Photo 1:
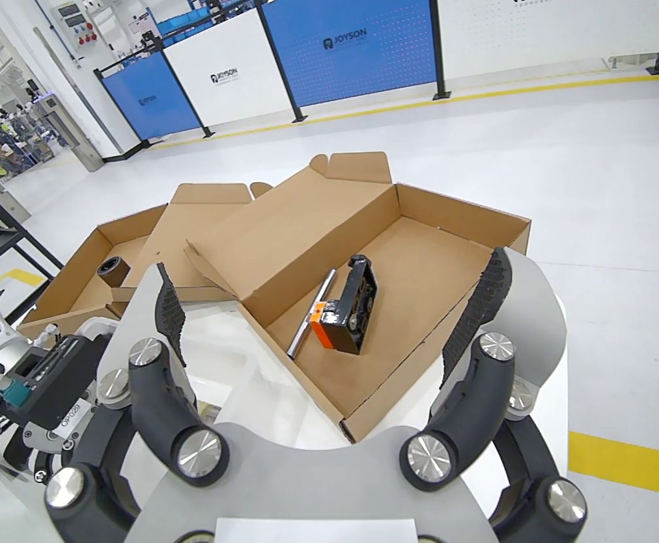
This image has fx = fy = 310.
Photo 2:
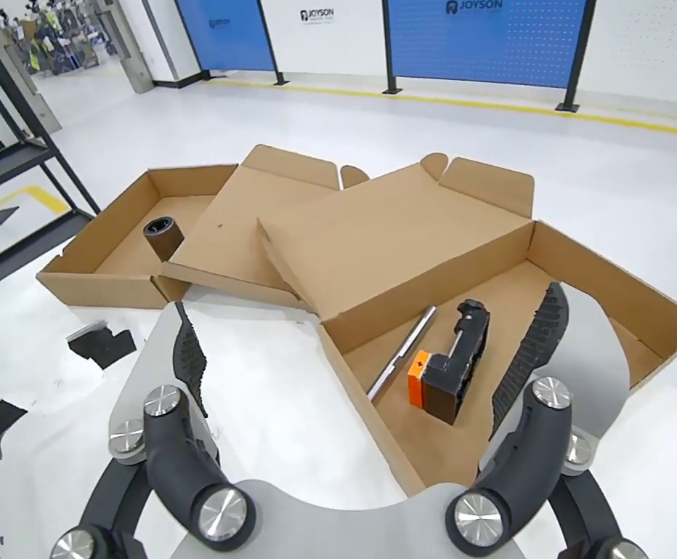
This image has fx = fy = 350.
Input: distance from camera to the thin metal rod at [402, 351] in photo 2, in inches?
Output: 15.4 inches
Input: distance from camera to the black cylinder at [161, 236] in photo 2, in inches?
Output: 21.7 inches
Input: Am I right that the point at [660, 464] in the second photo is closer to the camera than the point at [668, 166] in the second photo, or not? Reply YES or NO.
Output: YES
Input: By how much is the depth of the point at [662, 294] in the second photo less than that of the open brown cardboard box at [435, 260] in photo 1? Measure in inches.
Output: 5.4 inches
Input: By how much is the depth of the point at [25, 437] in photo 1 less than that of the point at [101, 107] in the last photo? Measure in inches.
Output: 150.6 inches
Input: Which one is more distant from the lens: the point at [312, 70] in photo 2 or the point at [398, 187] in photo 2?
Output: The point at [312, 70] in photo 2
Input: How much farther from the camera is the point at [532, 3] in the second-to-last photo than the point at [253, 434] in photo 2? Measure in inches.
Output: 54.6 inches
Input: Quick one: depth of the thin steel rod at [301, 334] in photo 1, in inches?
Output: 16.6 inches
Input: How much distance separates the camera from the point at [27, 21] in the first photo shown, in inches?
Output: 120.1 inches
